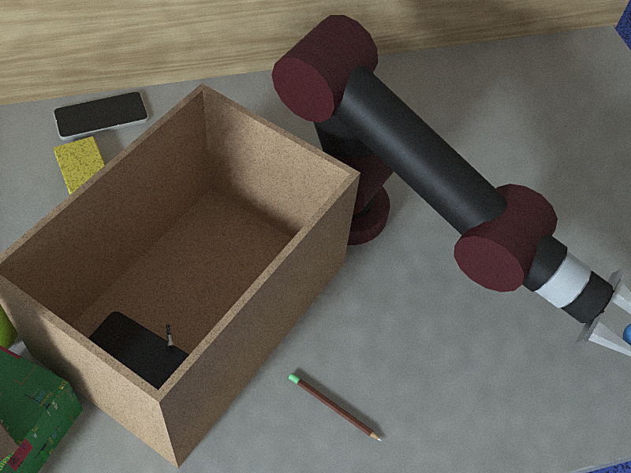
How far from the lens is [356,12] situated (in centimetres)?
127.0

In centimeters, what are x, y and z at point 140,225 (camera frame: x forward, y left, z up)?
(102.6, 25.0, 1.6)

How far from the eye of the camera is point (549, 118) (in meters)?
1.30

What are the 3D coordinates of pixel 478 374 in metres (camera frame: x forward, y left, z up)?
(1.007, -0.228, -0.193)

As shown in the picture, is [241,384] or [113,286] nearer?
[241,384]

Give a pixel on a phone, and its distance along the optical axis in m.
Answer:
(100, 115), 1.224 m

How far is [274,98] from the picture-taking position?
128.6 cm

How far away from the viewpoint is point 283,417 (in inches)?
37.49

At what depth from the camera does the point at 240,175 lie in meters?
1.07

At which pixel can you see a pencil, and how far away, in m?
(333, 406), 0.956 m

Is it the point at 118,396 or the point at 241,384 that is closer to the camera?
the point at 118,396

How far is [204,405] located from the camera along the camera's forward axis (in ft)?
2.83

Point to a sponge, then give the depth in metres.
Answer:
(79, 162), 1.140 metres

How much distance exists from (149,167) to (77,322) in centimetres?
24.3

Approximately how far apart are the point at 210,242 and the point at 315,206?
7.53 inches

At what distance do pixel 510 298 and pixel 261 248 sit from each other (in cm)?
38.4

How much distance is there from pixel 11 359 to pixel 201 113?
40.7 cm

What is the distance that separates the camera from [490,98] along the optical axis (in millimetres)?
1324

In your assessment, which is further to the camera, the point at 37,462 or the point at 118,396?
the point at 37,462

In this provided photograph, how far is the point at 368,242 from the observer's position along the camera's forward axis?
1.12 metres
